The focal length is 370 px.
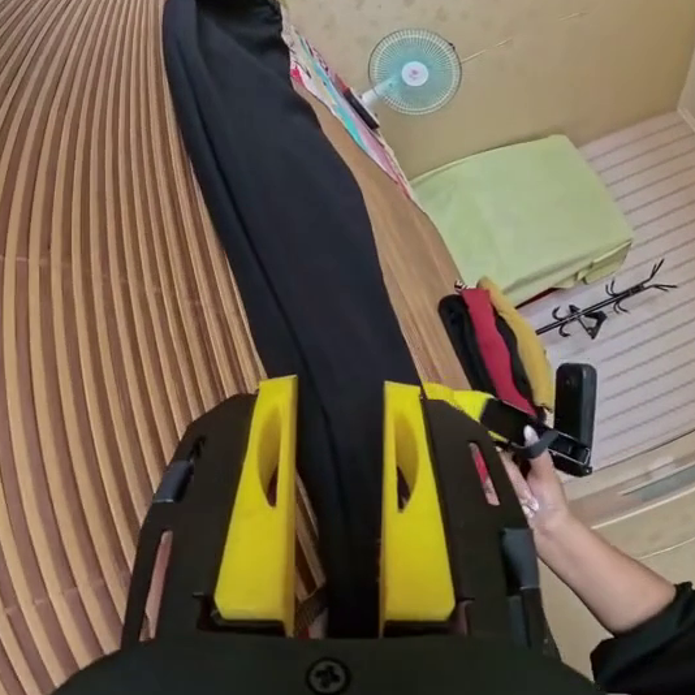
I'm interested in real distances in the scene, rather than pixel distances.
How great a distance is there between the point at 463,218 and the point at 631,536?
2.090m

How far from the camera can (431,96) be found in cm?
138.2

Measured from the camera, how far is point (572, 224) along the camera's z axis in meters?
2.120

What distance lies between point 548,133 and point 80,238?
3097 millimetres

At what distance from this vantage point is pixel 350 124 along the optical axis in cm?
110.2

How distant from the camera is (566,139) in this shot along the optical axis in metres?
2.215

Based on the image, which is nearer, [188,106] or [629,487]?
[188,106]

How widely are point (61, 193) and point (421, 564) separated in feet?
0.692

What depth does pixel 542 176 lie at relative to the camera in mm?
2214

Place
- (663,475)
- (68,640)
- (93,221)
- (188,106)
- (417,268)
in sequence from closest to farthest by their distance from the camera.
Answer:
(68,640) → (93,221) → (188,106) → (417,268) → (663,475)

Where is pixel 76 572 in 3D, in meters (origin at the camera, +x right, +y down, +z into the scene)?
(-0.092, 0.072, 0.088)

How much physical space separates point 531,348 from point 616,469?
2.208 meters

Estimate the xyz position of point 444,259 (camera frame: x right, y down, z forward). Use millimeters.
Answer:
(346, -321, 1285)

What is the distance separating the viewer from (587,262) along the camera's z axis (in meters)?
2.121

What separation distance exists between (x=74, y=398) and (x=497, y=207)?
259.7 cm

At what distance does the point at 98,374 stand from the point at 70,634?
9.9 cm

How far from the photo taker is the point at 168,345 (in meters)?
0.166

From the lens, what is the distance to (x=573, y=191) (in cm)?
214.0

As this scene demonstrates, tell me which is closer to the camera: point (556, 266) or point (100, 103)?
point (100, 103)

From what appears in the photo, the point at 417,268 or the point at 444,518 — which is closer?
the point at 444,518

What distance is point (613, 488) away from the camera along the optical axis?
2.044 meters

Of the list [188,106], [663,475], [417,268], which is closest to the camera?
[188,106]

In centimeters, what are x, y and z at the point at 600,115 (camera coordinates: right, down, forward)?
(191.2, -184.7, 212.4)
